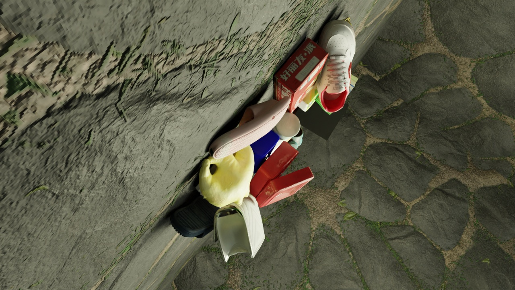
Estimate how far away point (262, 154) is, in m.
0.936
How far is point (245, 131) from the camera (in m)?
0.754
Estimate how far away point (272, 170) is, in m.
0.931
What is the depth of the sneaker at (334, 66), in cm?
90.0
